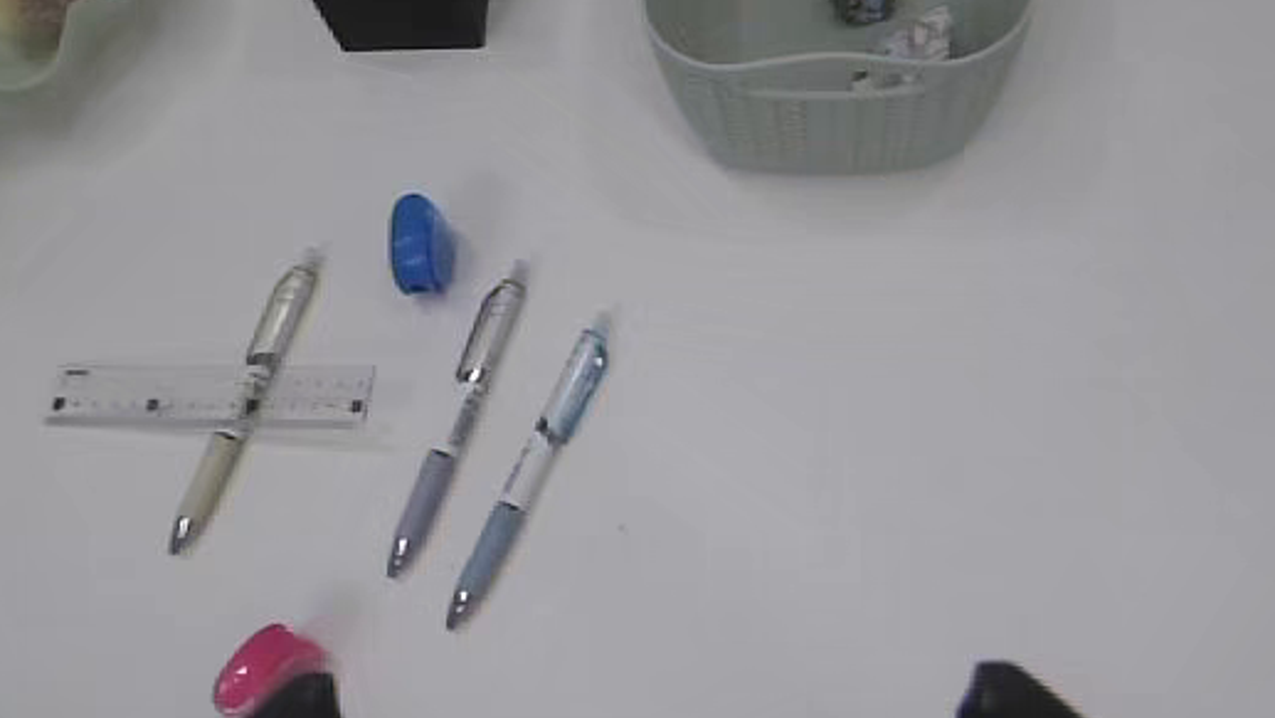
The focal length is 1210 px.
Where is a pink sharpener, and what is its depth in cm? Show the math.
Position in the image: (272, 657)
Opposite edges: (213, 695), (309, 640)
Apparent span = √((309 - 213)² + (695 - 640)²) = 111 px
Physical span ≈ 4.1 cm
Depth = focal length × physical span / apparent span = 1210 × 4.1 / 111 = 44.7 cm
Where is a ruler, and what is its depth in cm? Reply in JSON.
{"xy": [97, 396], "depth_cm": 55.1}
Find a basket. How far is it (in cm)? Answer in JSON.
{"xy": [760, 65], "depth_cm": 44.6}
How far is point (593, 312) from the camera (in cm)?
53.1
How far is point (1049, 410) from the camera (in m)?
0.487
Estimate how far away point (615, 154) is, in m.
0.556
